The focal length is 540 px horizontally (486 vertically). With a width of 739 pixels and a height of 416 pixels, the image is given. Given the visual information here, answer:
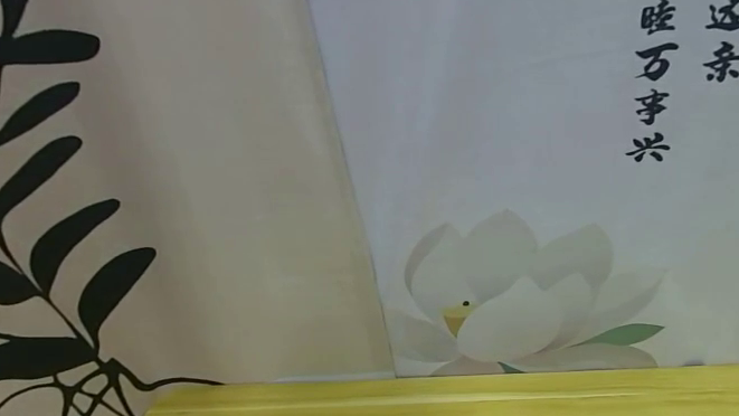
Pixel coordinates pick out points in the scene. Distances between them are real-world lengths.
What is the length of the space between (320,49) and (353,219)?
22.6 centimetres

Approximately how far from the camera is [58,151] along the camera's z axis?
67.8 centimetres

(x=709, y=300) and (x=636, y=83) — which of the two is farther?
(x=709, y=300)

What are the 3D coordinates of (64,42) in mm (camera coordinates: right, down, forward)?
(-316, -188, 632)

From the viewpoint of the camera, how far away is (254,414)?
2.571 ft

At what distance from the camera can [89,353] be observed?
2.358ft

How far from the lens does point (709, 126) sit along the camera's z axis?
23.96 inches

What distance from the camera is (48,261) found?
694 mm

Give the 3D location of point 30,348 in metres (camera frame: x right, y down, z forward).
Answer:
(-0.384, 0.180, 0.644)

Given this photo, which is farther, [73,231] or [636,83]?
[73,231]

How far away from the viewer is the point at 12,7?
0.62 metres

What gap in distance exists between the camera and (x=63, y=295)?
70.8cm

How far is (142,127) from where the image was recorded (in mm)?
678

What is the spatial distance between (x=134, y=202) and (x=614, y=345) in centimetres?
71.5

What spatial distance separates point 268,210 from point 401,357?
32.3 cm

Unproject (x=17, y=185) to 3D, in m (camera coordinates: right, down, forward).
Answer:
(-0.389, -0.024, 0.658)

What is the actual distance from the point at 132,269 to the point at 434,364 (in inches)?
18.11

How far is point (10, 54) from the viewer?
63.0cm

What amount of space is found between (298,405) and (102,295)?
0.32 m

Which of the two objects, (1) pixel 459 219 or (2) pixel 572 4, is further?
(1) pixel 459 219

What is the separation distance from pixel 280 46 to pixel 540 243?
0.41 meters
